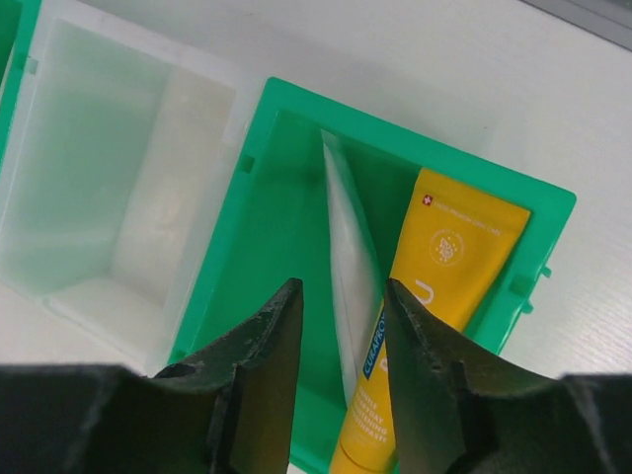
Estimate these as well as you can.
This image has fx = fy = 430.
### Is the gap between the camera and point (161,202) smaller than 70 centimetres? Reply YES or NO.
YES

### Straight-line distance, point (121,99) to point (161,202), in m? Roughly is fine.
About 0.07 metres

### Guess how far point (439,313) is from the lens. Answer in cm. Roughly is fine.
About 16 centimetres

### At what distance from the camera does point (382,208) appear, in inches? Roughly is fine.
About 9 inches

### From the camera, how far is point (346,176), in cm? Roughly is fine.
About 20 centimetres

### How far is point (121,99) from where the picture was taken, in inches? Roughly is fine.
About 10 inches

